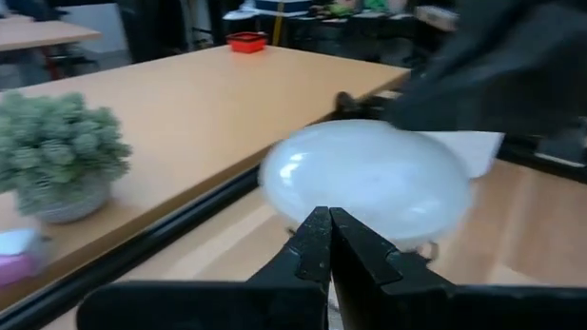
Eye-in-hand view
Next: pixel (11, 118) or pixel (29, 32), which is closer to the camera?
Pixel (11, 118).
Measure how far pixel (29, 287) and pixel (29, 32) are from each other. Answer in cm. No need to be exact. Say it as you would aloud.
Two hundred nineteen centimetres.
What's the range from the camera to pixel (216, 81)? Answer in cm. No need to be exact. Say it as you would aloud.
Eighty-three centimetres.
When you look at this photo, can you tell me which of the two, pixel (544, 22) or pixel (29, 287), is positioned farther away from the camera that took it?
Pixel (29, 287).
